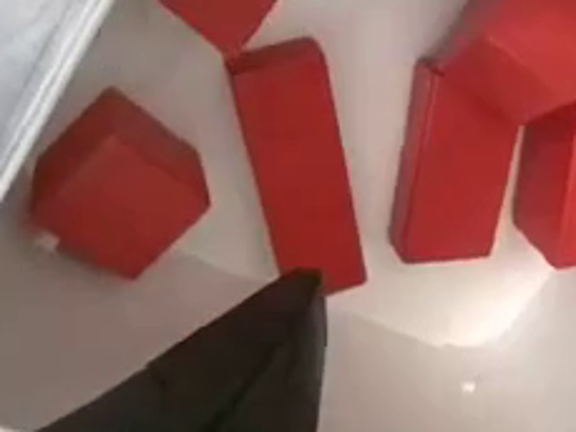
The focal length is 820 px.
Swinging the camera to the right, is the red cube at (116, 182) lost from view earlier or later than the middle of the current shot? Earlier.
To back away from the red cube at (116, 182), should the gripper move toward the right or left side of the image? Right.
